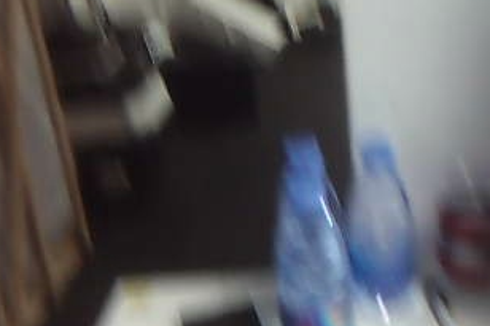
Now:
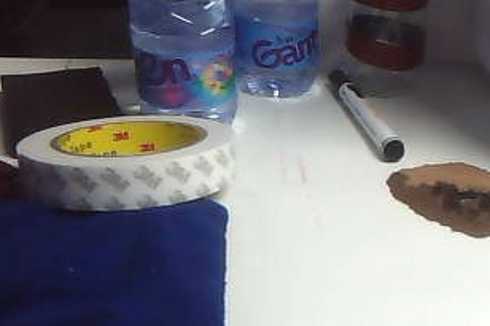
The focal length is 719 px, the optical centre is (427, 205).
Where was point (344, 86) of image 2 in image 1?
[437, 299]
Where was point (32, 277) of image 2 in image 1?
out of view
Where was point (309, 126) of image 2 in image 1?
out of view
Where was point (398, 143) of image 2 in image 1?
out of view
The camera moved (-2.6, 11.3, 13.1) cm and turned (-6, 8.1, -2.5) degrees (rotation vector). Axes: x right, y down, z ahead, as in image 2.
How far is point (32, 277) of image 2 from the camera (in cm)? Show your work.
Same point in image 1: out of view, so can't triangulate
Depth by eye ≈ 33.2 cm
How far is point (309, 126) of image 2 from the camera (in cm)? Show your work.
Same point in image 1: out of view, so can't triangulate
Depth by eye ≈ 52.0 cm
